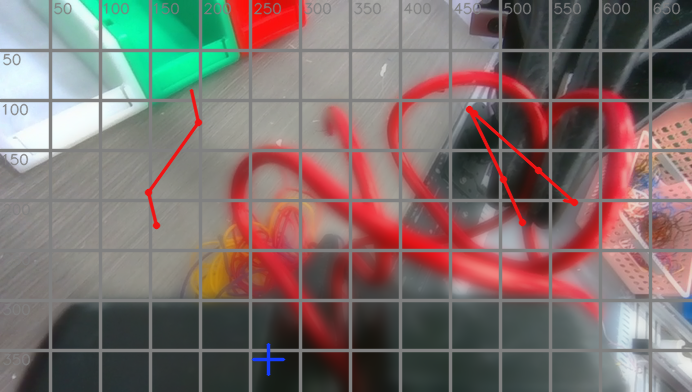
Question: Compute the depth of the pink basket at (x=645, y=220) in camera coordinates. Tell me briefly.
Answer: 72.5cm from the camera.

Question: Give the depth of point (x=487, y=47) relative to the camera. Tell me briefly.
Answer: It's about 73.1cm away.

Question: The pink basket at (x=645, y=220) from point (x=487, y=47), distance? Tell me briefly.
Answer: 48.7cm or so.

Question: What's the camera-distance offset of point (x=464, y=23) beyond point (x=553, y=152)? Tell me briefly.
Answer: Estimated 64.5cm.

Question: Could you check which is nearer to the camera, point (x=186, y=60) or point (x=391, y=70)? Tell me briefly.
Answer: I'd say point (x=186, y=60).

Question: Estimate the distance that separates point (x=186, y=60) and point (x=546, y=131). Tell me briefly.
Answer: Somewhere around 38.0cm.

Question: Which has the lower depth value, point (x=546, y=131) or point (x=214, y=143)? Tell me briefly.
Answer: Pretty sure it's point (x=546, y=131).

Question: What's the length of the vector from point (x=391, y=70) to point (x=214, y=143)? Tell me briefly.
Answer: Roughly 31.8cm in a straight line.

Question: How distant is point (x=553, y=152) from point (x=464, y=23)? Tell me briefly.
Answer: Close to 76.1cm.

